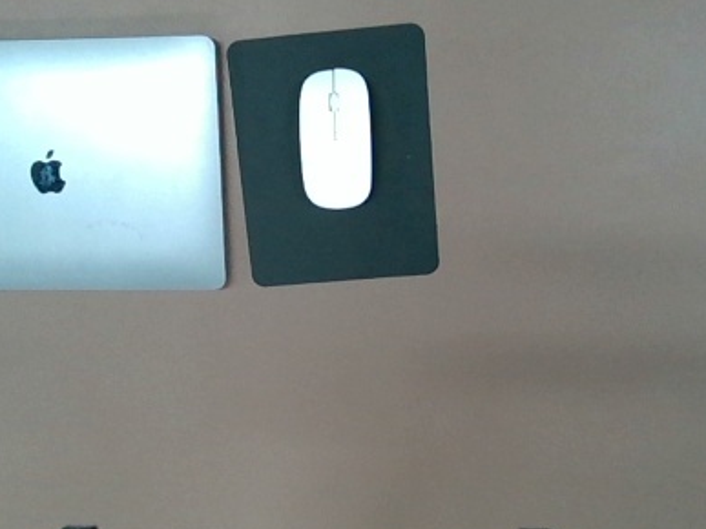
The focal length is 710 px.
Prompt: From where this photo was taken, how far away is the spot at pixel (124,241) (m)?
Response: From the lens, the spot at pixel (124,241) is about 0.616 m away.

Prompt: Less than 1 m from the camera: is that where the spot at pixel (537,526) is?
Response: Yes.

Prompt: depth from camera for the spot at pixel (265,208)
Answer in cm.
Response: The z-distance from the camera to the spot at pixel (265,208) is 61.1 cm.

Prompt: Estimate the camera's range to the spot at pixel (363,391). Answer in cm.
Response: From the lens, the spot at pixel (363,391) is about 63.2 cm away.

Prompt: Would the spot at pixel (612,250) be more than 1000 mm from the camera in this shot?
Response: No.

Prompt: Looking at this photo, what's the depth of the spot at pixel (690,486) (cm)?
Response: From the viewpoint of this photo, the spot at pixel (690,486) is 63.6 cm away.

